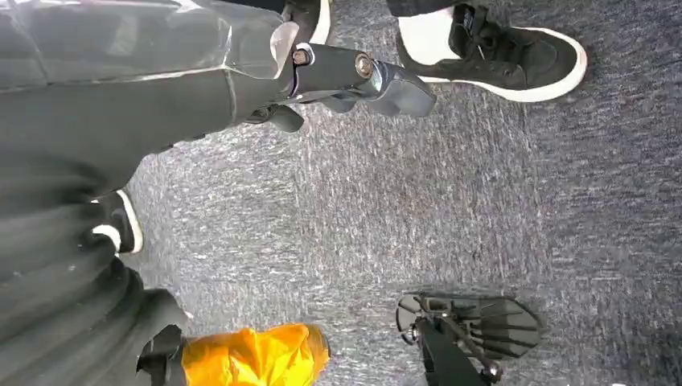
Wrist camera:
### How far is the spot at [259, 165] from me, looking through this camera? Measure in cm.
83.4

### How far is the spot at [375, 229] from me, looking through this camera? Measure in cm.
67.7

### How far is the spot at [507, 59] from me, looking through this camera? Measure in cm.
46.9

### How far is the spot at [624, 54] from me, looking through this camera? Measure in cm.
46.9

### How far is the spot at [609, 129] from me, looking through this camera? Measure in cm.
48.0

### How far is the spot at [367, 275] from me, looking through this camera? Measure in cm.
68.9

